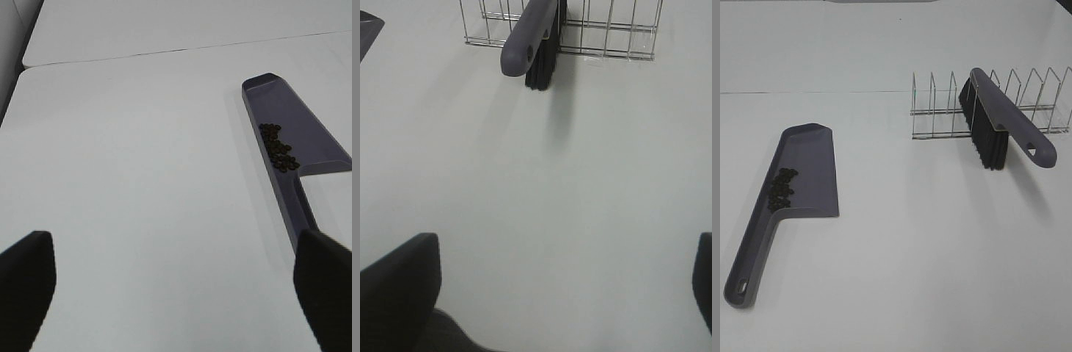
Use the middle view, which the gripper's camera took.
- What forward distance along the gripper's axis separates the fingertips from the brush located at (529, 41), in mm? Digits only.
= 295
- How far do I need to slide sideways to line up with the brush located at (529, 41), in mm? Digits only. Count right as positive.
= -34
